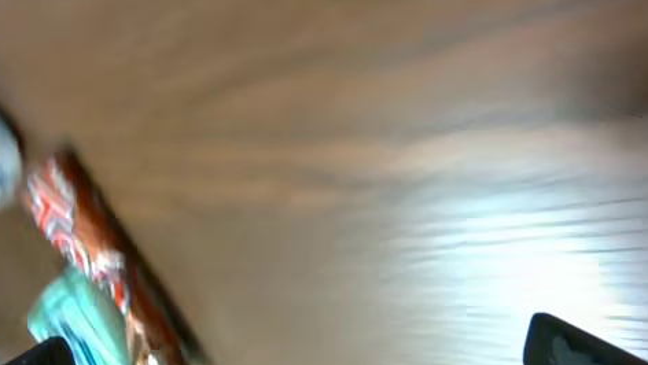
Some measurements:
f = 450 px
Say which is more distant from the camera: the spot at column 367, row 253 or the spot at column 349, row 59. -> the spot at column 367, row 253
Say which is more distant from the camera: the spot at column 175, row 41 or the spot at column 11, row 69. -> the spot at column 11, row 69
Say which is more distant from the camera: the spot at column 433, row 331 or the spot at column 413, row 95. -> the spot at column 433, row 331
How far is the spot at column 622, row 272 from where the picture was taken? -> approx. 13.7 centimeters
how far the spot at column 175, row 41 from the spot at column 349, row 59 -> approx. 7.8 centimeters
